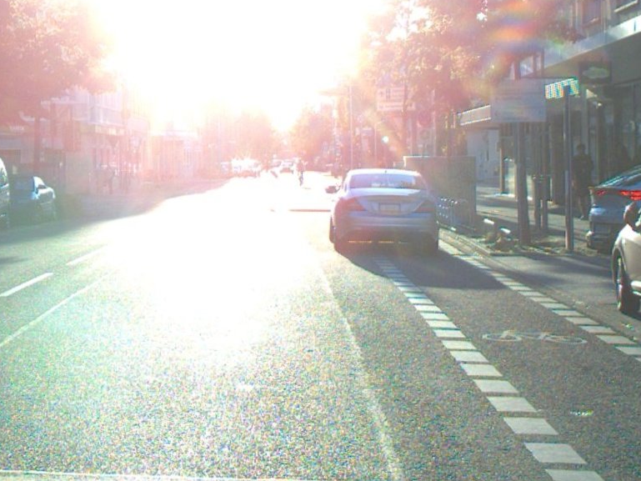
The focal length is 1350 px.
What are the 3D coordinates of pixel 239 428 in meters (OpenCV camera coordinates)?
(-0.50, 1.11, 8.42)

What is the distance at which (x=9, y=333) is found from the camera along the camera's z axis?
12.9 metres

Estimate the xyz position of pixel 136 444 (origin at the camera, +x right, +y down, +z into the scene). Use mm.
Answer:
(-1035, 1097, 7601)

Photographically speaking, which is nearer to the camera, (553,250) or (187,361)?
(187,361)

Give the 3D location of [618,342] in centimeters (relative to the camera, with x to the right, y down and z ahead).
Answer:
(280, 91, 1337)

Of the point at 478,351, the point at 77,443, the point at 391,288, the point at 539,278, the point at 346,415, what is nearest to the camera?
the point at 77,443

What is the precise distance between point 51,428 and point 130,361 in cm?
292

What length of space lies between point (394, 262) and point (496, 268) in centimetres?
188

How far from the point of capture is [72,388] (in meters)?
9.66

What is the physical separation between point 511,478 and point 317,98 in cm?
7311

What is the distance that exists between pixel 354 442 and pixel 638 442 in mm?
1714

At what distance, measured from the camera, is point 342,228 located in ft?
78.4

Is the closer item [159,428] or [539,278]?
[159,428]

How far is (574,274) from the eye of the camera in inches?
862

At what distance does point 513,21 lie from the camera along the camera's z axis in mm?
26162

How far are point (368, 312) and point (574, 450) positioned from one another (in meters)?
7.26

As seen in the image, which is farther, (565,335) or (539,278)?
(539,278)

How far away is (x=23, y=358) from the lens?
11151 millimetres

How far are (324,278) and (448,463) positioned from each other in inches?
476

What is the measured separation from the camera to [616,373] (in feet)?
37.3

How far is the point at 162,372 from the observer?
10.6 meters

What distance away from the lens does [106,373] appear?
1042 cm

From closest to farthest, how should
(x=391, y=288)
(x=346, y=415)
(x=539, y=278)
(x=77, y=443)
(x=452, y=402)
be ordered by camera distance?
(x=77, y=443) → (x=346, y=415) → (x=452, y=402) → (x=391, y=288) → (x=539, y=278)
